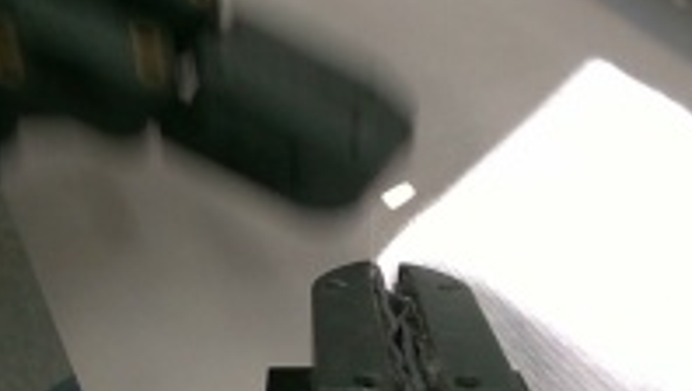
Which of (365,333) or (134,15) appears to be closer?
(365,333)

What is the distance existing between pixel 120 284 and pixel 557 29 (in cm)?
12.8

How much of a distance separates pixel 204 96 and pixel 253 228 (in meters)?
0.06

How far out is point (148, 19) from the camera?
0.14 meters

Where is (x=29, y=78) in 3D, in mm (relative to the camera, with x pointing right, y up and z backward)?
(-49, 18, -117)

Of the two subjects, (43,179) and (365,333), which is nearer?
(365,333)

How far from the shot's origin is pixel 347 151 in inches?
5.23

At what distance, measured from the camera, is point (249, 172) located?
13.7 centimetres

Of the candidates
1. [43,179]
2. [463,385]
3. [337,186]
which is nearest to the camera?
[463,385]

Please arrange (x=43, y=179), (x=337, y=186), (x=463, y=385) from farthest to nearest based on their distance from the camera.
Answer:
(x=43, y=179) → (x=337, y=186) → (x=463, y=385)

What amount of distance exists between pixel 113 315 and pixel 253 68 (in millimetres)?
80

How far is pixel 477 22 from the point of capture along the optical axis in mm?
210

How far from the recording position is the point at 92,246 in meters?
0.20

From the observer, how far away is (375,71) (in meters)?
0.21

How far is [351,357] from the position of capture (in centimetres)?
8.2

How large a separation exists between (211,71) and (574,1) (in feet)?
0.38

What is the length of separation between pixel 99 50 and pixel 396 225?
0.08 meters

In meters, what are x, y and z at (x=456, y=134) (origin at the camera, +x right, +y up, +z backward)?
(0.027, 0.014, -0.188)

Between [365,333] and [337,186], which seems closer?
[365,333]

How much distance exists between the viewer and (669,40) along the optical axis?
0.19 meters

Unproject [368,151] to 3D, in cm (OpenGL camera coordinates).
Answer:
(0.4, 0.7, -13.4)

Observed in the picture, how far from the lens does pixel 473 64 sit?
20.1cm

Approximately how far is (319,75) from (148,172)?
84 mm
